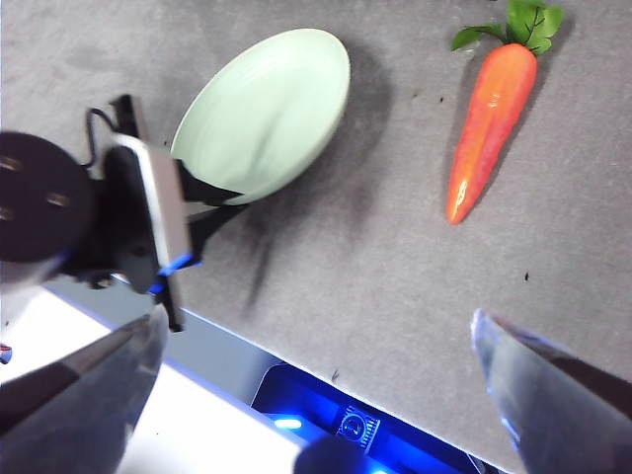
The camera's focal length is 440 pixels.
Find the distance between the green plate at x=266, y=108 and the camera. Approximately 444 mm
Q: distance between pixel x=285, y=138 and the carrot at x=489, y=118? Approximately 180 mm
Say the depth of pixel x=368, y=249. Approximately 369 mm
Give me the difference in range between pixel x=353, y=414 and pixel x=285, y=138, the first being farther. Approximately 484 mm
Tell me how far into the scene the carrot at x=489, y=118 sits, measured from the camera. Approximately 330 mm
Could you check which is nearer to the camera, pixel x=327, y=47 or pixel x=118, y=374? Pixel x=118, y=374
